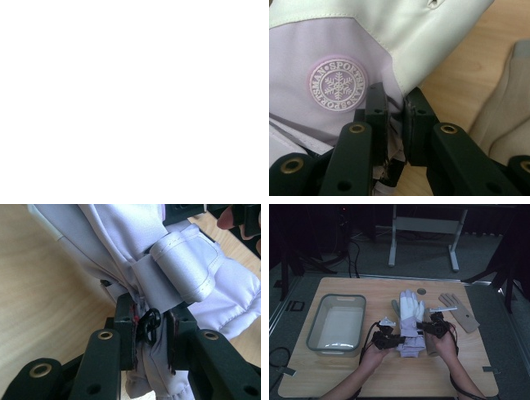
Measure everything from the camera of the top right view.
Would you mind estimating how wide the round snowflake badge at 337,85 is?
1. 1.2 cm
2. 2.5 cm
2
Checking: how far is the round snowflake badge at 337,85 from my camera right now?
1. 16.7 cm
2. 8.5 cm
2
